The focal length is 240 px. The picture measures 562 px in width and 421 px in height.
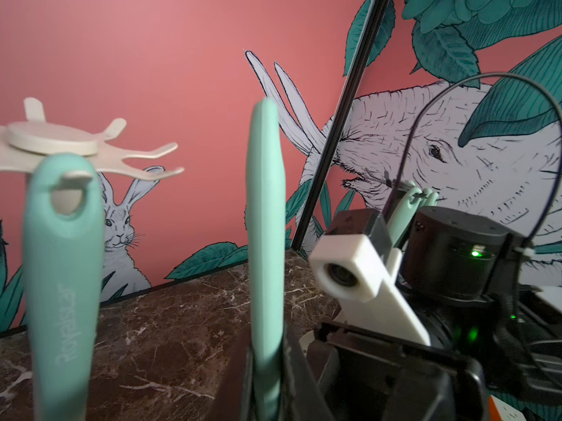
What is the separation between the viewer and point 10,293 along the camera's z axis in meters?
0.38

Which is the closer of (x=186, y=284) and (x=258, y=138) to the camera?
(x=258, y=138)

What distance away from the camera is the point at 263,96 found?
615 mm

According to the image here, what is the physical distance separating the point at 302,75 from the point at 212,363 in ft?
2.32

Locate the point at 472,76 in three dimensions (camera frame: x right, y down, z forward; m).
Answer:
(0.480, -0.318, 0.618)

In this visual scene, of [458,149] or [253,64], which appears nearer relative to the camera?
[253,64]

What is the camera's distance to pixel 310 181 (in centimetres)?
92.9

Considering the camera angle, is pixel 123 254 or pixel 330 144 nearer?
pixel 123 254

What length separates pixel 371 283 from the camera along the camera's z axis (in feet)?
0.40

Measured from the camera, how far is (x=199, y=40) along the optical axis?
447 mm

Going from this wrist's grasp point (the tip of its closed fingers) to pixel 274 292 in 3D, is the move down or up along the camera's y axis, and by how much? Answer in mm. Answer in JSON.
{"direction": "up", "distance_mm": 23}

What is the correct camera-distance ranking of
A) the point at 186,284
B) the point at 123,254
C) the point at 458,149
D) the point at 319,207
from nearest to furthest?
the point at 123,254, the point at 186,284, the point at 458,149, the point at 319,207

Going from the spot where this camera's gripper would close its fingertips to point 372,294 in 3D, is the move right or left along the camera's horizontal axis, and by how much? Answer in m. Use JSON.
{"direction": "right", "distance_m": 0.051}

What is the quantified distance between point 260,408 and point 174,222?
54.8cm

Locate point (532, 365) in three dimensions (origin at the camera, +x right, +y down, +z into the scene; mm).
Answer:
(175, 101, 179)

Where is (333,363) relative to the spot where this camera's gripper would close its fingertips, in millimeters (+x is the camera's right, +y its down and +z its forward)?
(38, 42, 56)

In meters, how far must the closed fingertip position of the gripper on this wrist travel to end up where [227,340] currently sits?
0.47

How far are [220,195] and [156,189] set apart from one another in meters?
0.17

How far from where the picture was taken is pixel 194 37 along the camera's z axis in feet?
1.43

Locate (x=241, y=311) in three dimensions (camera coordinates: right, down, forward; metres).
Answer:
(-0.101, 0.234, 0.585)

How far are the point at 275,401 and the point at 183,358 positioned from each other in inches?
17.65

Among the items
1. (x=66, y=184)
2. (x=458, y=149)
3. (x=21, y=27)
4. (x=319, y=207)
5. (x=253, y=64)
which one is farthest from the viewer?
(x=319, y=207)

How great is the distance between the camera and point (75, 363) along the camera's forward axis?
0.09 meters

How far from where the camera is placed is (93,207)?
0.07 metres

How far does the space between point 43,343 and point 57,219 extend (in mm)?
47

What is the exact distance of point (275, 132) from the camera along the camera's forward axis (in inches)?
2.81

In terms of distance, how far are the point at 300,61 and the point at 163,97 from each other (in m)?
0.40
